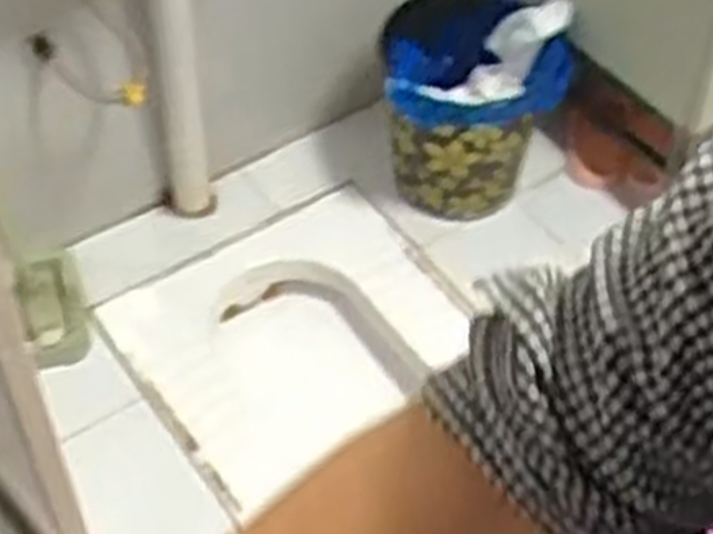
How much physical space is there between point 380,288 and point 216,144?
0.31 meters

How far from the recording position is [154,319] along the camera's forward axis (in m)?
1.69

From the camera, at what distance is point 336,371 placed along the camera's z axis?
5.553ft

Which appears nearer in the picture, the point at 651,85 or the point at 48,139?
the point at 48,139

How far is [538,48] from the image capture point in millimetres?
1663

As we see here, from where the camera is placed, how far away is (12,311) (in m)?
1.65

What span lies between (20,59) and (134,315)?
384 mm

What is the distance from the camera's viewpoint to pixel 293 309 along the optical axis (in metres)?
1.76

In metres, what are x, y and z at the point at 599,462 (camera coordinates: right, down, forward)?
(0.069, 0.056, 0.345)

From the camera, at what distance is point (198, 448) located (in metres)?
1.58

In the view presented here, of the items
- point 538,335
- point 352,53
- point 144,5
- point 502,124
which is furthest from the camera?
point 352,53

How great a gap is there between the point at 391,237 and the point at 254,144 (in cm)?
24.9

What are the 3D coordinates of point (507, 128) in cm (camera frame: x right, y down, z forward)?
(20.3, -18.6, 162.6)

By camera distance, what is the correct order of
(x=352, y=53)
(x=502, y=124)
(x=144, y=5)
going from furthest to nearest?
(x=352, y=53) → (x=502, y=124) → (x=144, y=5)

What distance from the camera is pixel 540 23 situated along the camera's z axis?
5.383 feet

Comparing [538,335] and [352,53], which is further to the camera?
[352,53]

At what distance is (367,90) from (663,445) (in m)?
1.58

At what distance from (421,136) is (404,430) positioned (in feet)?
4.17

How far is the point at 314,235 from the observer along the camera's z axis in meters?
1.78

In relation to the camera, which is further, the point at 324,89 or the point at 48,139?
the point at 324,89

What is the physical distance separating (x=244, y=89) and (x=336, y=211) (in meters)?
0.24

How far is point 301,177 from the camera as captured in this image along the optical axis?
185.0cm

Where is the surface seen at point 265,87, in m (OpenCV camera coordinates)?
(-0.126, -0.251, 1.709)
